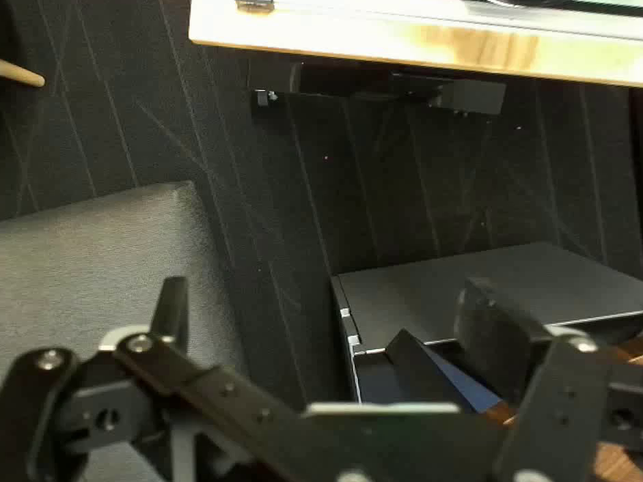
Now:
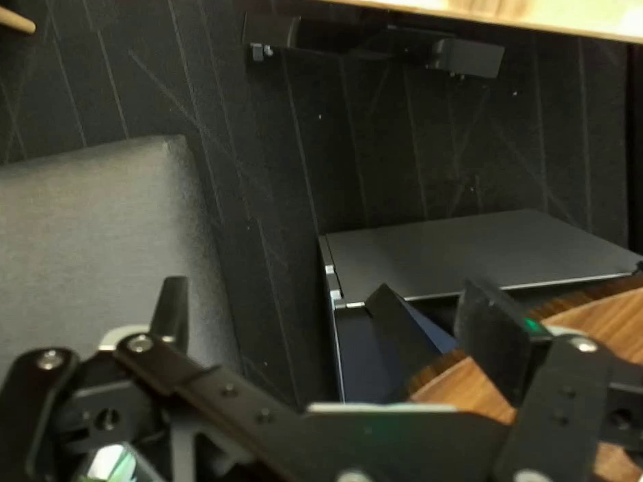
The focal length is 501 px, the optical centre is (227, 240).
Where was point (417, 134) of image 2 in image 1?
[423, 171]
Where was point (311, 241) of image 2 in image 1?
[324, 283]
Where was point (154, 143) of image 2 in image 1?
[164, 191]
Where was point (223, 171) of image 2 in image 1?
[231, 215]
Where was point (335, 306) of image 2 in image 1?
[353, 352]
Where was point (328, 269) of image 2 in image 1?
[343, 312]
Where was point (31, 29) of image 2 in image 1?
[40, 83]
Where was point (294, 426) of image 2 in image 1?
on the gripper
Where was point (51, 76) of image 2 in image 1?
[60, 128]
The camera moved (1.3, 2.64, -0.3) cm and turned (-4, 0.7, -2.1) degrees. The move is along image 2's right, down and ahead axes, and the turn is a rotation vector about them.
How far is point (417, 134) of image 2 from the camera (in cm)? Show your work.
Same point in image 1: (423, 171)
Lens distortion: small
Without the rotation = (423, 171) rotated by (4, -0.7, 2.1) degrees = (421, 143)
Shift in y = 143 − 134 = 9 px, too small to triangulate
Depth ≈ 139.9 cm
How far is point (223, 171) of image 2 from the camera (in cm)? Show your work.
Same point in image 1: (231, 215)
Lens distortion: small
Without the rotation = (231, 215) rotated by (4, -0.7, 2.1) degrees = (226, 180)
Shift in y = 180 − 171 = 9 px, too small to triangulate
Depth ≈ 149.5 cm
